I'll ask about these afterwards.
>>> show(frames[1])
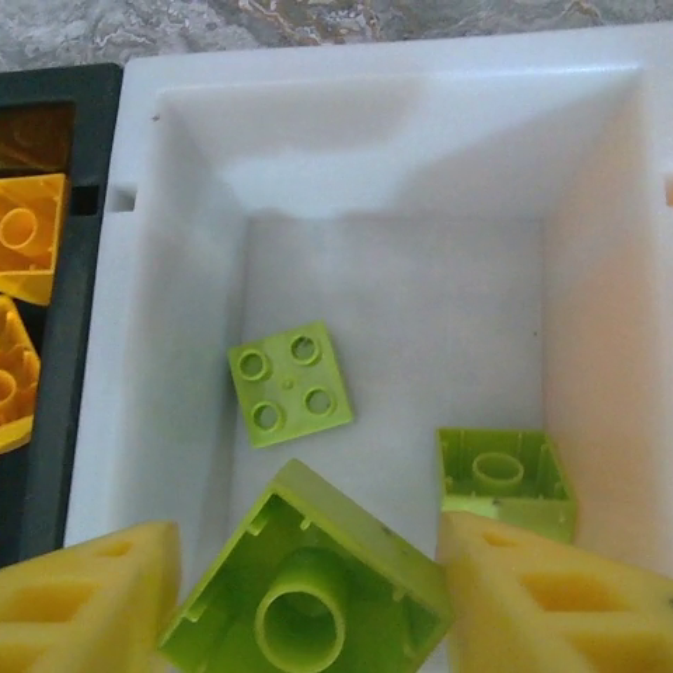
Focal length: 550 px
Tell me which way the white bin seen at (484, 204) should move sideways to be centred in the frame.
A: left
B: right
A
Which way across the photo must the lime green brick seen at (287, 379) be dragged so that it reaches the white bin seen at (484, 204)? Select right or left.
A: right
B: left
A
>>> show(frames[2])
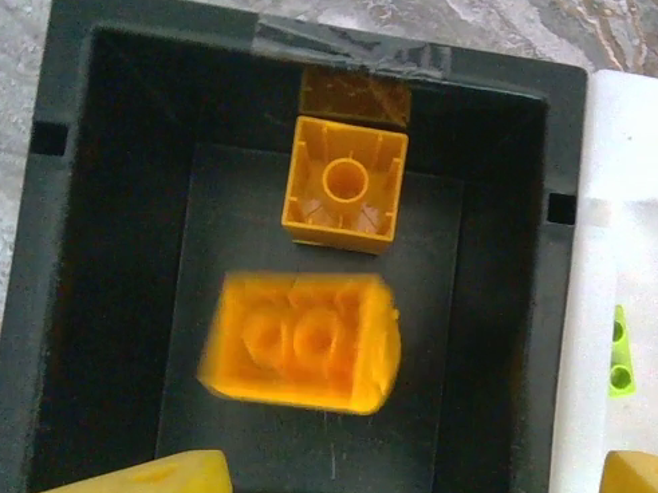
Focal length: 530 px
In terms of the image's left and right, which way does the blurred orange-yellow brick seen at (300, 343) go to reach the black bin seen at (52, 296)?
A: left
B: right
A
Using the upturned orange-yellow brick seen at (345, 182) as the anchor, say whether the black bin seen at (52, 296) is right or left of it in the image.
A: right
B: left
B
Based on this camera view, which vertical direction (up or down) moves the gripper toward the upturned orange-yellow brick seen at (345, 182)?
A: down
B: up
B
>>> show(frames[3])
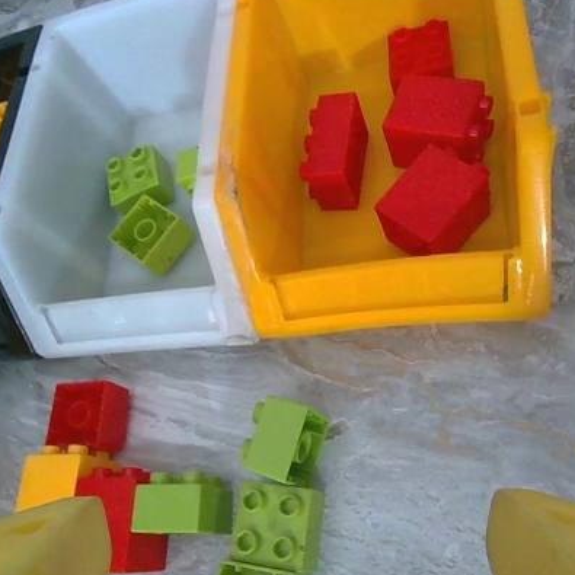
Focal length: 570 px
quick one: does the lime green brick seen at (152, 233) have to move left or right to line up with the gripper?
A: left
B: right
B
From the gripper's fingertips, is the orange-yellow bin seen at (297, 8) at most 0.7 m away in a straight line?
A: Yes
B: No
A
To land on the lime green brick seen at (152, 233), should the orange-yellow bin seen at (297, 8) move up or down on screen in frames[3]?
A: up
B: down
B
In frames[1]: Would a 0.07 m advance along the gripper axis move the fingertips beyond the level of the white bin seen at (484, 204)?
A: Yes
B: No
B
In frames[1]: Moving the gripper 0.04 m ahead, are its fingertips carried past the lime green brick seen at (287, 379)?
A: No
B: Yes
A
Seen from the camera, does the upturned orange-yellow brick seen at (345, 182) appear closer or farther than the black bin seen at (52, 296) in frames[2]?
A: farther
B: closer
A
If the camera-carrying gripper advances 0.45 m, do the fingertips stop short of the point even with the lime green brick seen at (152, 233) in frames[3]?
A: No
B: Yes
A
